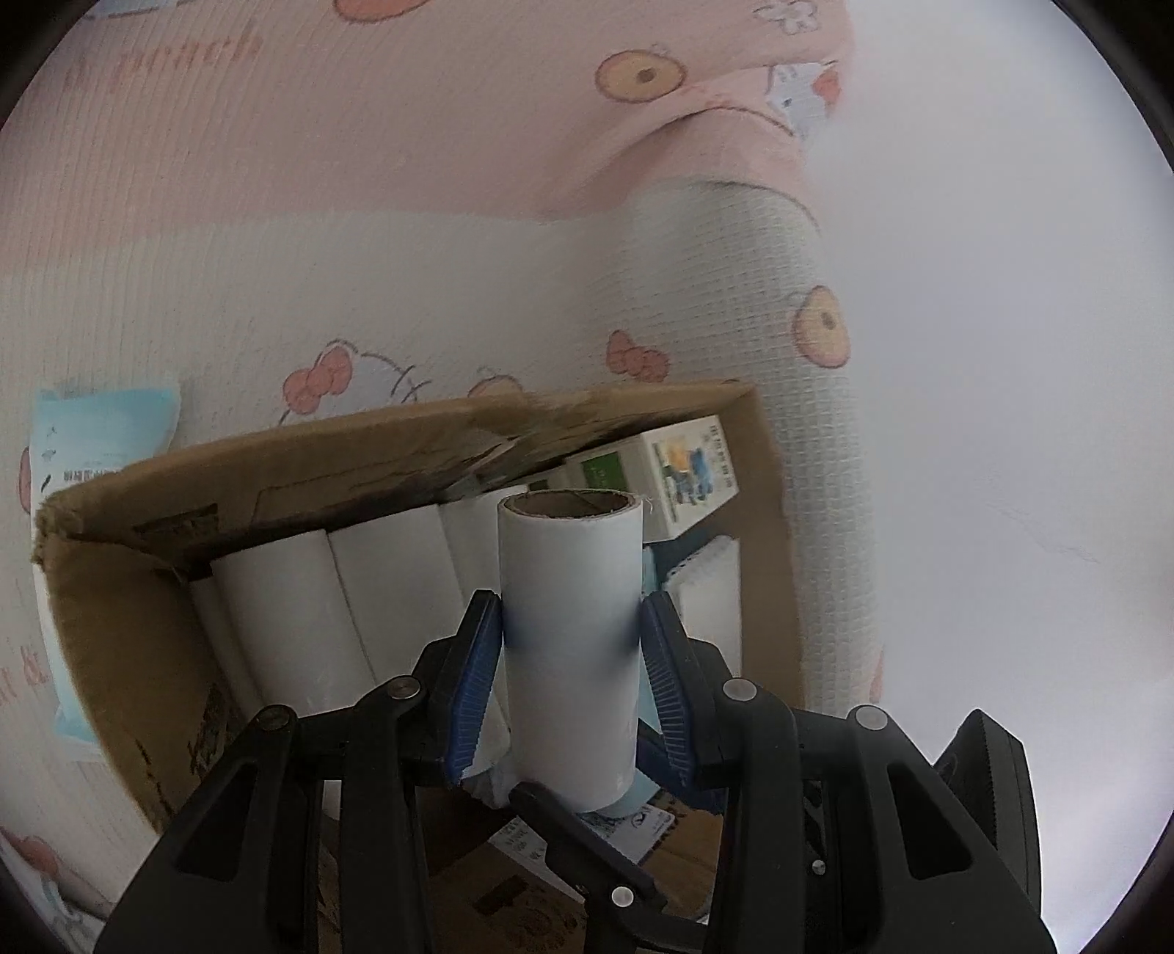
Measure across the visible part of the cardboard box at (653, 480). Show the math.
Real span ≈ 4.3 cm
Endpoints: (639, 435), (672, 539)
Span in the image = √((672 - 639)² + (539 - 435)²) = 109 px
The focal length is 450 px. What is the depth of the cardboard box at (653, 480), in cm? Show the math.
Distance = focal length · real span / span in the image = 450 · 4.3 / 109 = 17.8 cm
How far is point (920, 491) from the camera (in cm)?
30.7
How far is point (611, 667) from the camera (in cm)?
10.8
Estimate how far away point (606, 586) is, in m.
0.104
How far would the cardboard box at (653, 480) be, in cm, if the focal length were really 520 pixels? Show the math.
Distance = focal length · real span / span in the image = 520 · 4.3 / 109 = 20.5 cm
